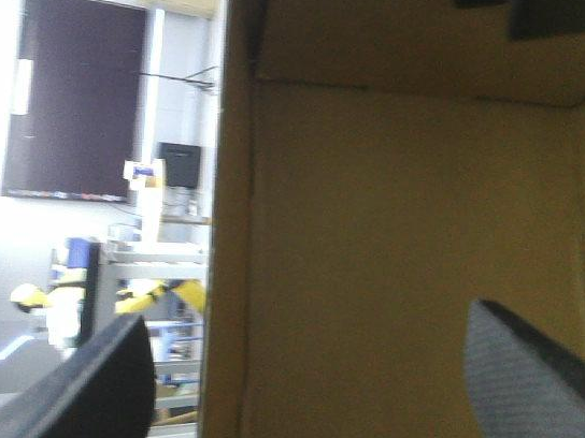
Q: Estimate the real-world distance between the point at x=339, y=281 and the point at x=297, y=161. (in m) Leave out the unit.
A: 0.060
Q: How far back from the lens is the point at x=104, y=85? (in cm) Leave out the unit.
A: 500.3
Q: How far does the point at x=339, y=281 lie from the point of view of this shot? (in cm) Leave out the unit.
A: 24.4
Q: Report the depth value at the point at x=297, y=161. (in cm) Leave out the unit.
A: 25.2
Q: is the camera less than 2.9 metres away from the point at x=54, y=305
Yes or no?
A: yes
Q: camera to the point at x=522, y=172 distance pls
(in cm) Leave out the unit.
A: 27.5
